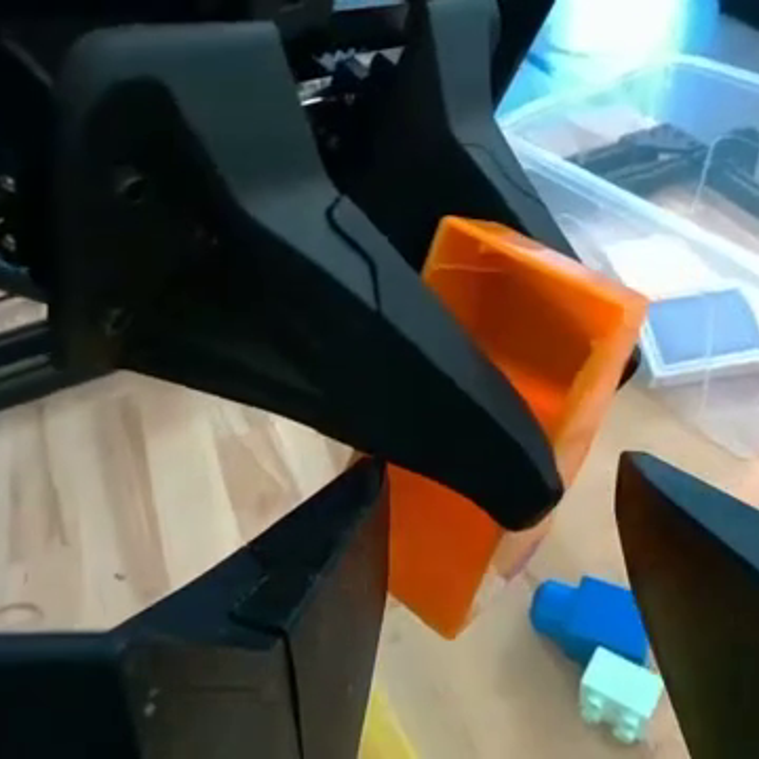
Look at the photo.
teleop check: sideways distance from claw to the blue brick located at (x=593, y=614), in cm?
5.7 right
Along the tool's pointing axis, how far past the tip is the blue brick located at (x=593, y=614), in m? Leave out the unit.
0.172
